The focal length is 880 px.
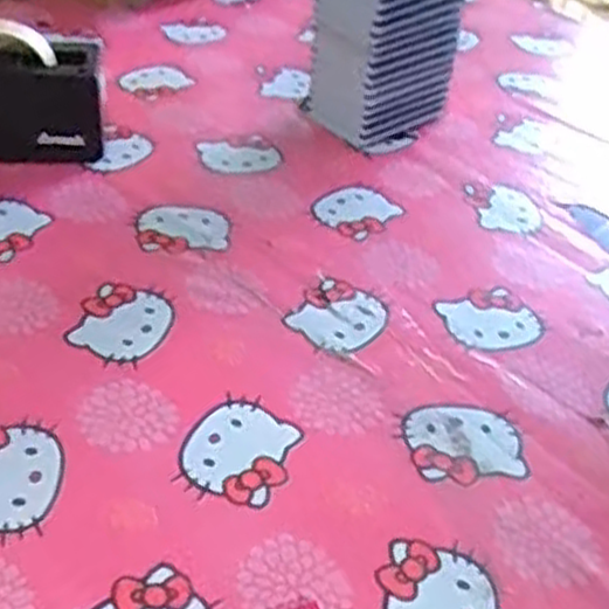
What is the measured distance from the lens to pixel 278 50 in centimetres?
109.8

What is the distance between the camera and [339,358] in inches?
26.42

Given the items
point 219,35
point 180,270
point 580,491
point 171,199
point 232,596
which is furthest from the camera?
point 219,35

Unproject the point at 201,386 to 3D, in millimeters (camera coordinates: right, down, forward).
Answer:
(-73, 58, 635)

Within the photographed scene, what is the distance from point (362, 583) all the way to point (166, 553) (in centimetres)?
11.7

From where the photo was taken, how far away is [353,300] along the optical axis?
725 millimetres

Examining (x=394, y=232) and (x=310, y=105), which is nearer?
(x=394, y=232)

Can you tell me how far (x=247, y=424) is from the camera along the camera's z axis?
61.3 centimetres

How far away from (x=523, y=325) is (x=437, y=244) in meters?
0.119

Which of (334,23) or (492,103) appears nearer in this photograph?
(334,23)

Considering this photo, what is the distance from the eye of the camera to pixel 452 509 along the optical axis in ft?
1.863

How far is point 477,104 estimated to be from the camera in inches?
39.98

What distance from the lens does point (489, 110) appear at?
3.297 feet

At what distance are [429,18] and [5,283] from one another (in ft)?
1.568

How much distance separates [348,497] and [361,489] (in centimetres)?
1.1

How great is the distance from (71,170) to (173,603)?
1.568 ft

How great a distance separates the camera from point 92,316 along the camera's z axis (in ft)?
2.269

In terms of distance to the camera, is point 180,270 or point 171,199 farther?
point 171,199

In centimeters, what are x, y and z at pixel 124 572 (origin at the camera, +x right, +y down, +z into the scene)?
(-10.3, 15.4, 51.9)

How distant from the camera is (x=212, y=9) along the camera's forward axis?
3.866ft

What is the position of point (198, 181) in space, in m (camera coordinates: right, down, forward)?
(-0.102, -0.119, 0.856)

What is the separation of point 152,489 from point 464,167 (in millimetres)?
495

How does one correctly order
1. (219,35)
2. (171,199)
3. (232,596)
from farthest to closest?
1. (219,35)
2. (171,199)
3. (232,596)
